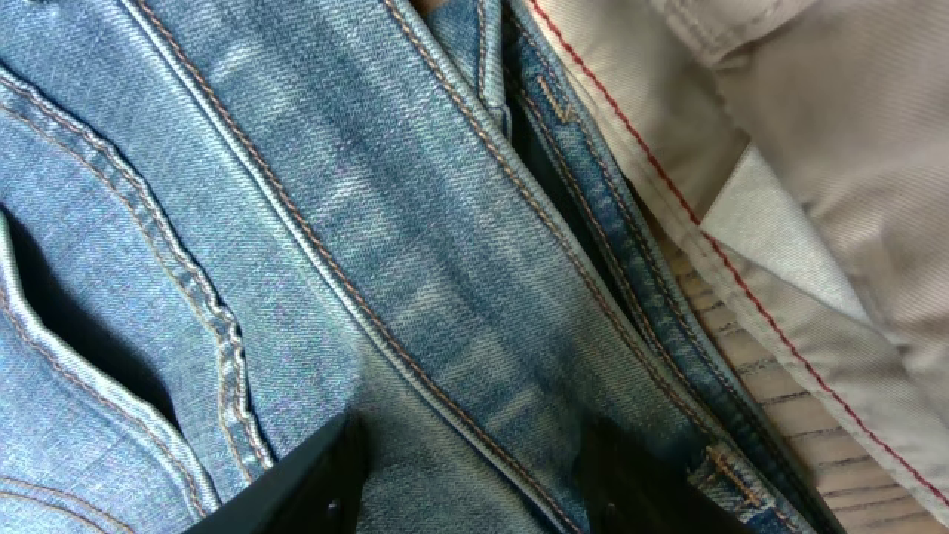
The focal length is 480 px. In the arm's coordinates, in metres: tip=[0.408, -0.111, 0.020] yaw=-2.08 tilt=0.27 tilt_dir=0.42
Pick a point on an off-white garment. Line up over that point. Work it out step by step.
Off-white garment: at (798, 52)
Going straight down, the gripper lands at: (469, 441)
Error right in the image ~ 0.042 m
Error up in the image ~ 0.068 m
Image right, in the arm's axes = (cos(yaw), sin(yaw)) = (cos(-2.08), sin(-2.08)) = (-0.487, -0.873)
Image up, in the arm's axes = (-sin(yaw), cos(yaw)) = (0.873, -0.487)
Move = error right * image right + error up * image up = 0.042 * (-0.487, -0.873) + 0.068 * (0.873, -0.487) = (0.039, -0.070) m
Goal = tip + move = (0.408, -0.111) + (0.039, -0.070) = (0.447, -0.181) m
Distance to move = sqrt(0.039**2 + (-0.070)**2) = 0.080 m
Lined up already (within 0.02 m)? 0.080 >= 0.02, so no
